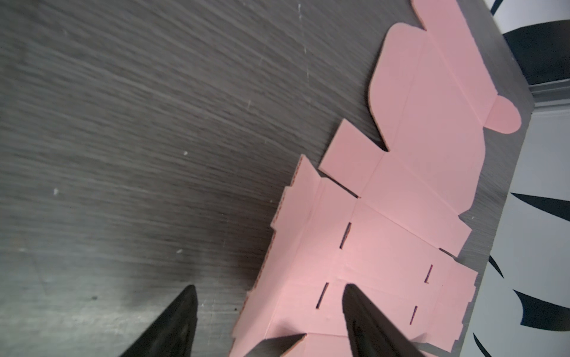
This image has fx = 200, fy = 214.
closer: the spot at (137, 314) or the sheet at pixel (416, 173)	spot at (137, 314)
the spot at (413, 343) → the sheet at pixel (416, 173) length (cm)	20
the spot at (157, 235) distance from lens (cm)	10
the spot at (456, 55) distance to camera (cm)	19
